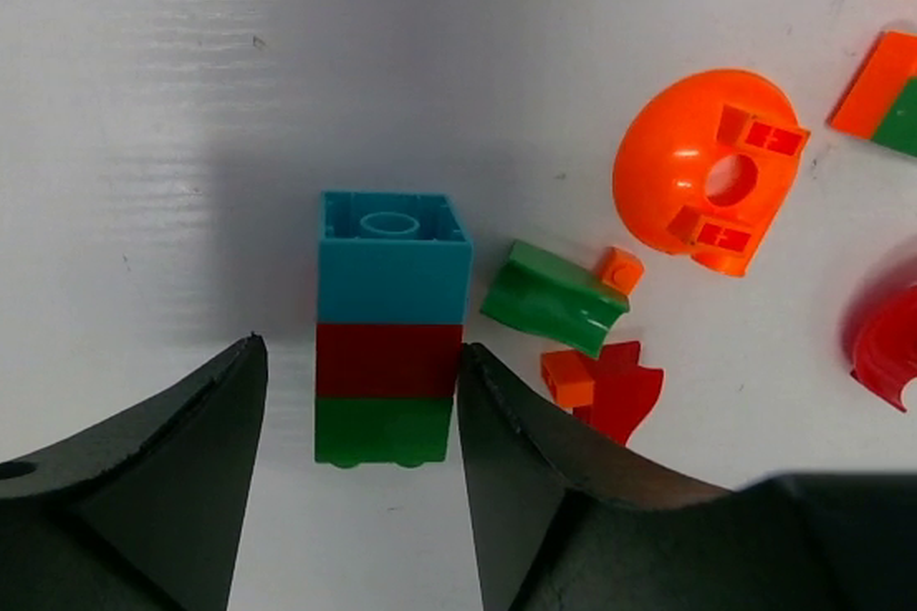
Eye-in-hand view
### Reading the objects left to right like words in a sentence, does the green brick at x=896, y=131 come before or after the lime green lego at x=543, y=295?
after

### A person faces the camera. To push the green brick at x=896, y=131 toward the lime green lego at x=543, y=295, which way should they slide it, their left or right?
right

